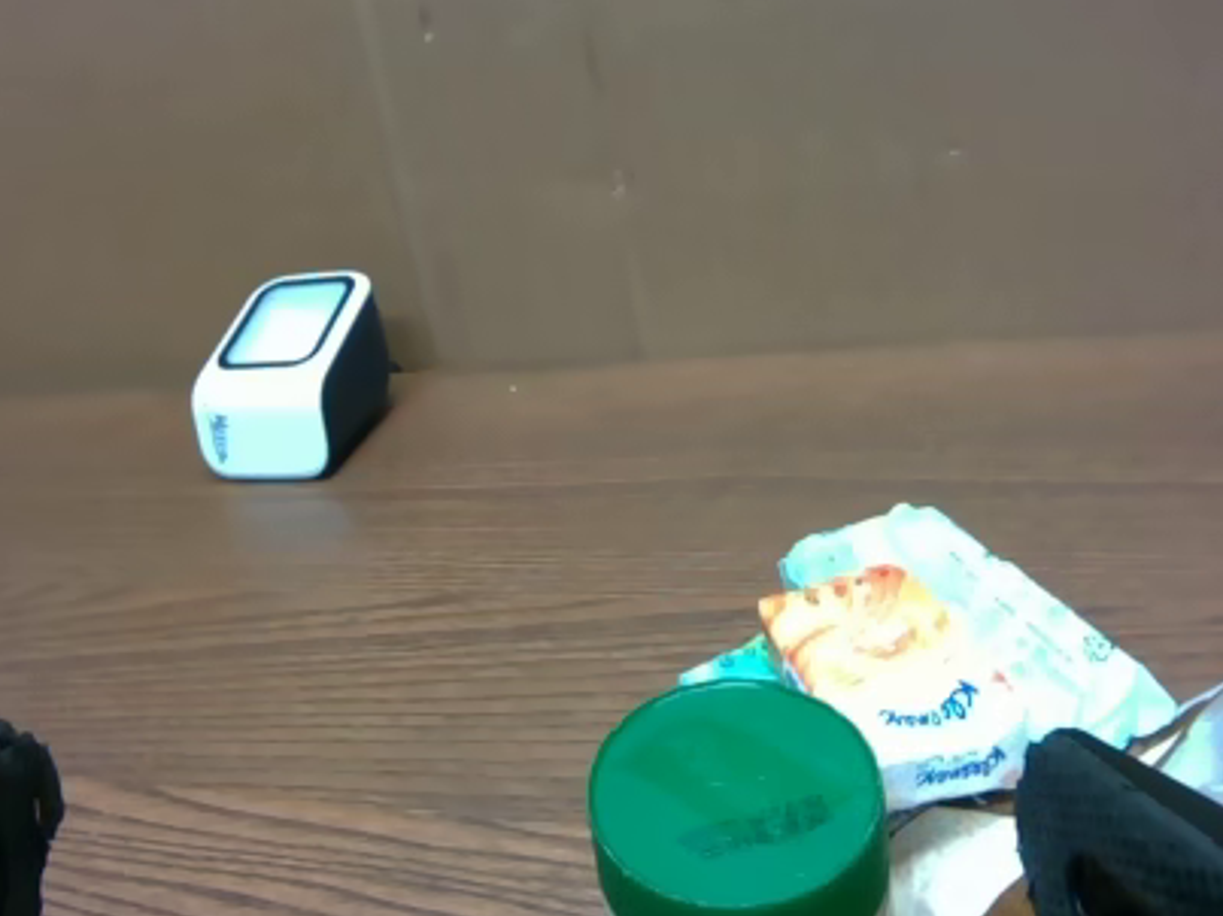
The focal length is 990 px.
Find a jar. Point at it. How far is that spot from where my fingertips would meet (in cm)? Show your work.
Where the fingertips would meet: at (550, 775), depth ≈ 9.5 cm
Jar: at (732, 777), depth ≈ 21.8 cm
Forward = object depth - fingertip depth = 21.8 - 9.5 = 12.3 cm
Right of the fingertips ≈ 4.0 cm
Down from the fingertips ≈ 4.6 cm
Straight-line distance = sqrt(forward^2 + right^2 + down^2) = sqrt(12.3^2 + 4.0^2 + 4.6^2) = 13.7 cm
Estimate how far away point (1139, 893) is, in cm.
7.6
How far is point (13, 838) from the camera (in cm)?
8.9
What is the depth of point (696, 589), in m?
0.419
